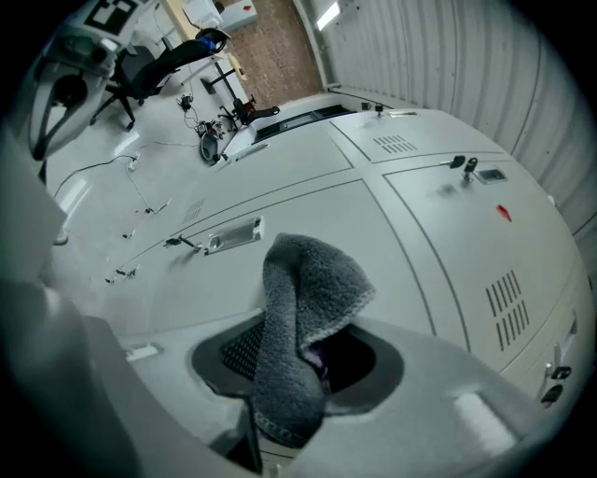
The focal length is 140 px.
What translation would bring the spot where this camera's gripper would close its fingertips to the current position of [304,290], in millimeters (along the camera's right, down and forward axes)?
(11, -20, -23)

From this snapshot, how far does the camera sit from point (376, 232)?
13.0 cm

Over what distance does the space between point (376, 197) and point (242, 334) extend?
0.182 meters

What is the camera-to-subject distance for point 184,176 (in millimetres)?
1278

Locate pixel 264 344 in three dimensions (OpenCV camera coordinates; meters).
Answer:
(-0.020, 0.063, 0.070)

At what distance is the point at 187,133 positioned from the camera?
52.57 inches

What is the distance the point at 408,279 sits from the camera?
9.9cm

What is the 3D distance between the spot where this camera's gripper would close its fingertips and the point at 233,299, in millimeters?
75

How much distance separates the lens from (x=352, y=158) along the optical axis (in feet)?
0.672

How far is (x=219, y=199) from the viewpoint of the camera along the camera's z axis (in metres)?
0.267

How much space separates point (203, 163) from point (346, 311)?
232.6 centimetres

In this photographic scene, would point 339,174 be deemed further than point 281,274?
Yes

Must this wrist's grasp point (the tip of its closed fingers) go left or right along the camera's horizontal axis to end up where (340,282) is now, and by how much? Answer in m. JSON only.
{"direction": "right", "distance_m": 0.030}

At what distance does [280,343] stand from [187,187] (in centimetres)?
187.4

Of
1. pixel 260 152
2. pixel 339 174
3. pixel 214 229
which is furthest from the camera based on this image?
pixel 260 152

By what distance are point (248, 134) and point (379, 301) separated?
11.995 ft

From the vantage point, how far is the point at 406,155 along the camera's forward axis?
17.5cm

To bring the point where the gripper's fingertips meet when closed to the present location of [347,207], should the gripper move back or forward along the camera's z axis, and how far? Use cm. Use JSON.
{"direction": "forward", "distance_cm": 5.1}

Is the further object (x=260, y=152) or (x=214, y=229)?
(x=260, y=152)

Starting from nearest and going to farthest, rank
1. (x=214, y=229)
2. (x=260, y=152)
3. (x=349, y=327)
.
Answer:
(x=349, y=327) < (x=214, y=229) < (x=260, y=152)

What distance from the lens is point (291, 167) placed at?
0.784 feet

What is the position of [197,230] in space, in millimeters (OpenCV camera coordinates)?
(-197, -15, 238)

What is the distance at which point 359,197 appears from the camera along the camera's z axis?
0.524 ft

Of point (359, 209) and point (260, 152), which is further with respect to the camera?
point (260, 152)

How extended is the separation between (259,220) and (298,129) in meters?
0.333

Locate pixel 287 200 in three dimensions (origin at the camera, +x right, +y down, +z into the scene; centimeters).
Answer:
(-1.5, -5.4, 19.6)

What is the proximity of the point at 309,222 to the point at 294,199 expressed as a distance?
0.163 feet
